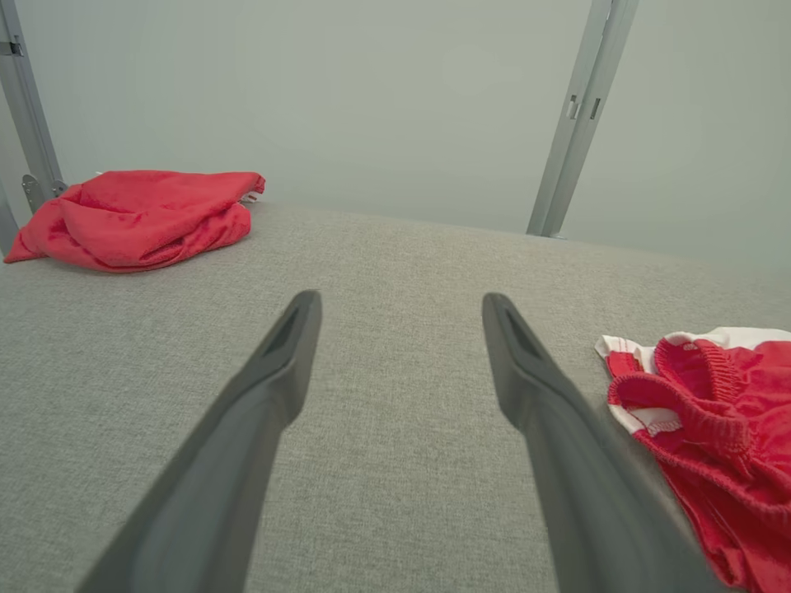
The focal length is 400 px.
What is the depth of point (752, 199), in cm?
74.4
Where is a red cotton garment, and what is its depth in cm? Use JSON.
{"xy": [131, 221], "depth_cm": 34.4}
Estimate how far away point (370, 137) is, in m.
0.743
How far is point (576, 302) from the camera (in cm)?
34.6
